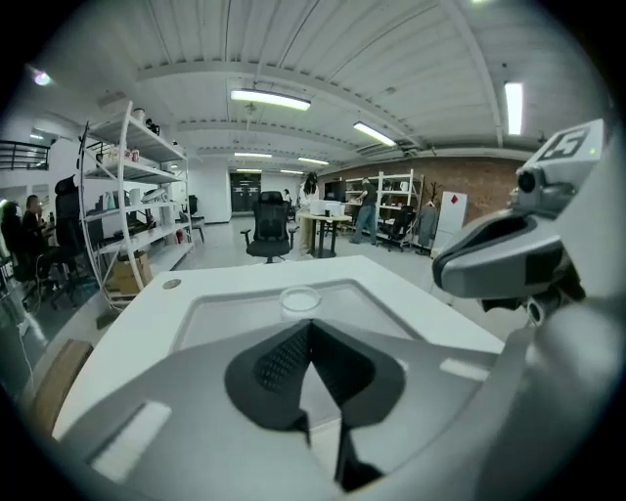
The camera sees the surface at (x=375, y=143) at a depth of 9 feet.
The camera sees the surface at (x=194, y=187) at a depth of 11 feet.
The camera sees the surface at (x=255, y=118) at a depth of 6 feet.
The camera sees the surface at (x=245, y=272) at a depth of 1 foot.
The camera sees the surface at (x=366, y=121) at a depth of 6 feet.
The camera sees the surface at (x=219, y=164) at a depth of 12 feet.
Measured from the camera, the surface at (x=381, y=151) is 8 feet away.
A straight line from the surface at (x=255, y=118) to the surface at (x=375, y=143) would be 8 feet long.
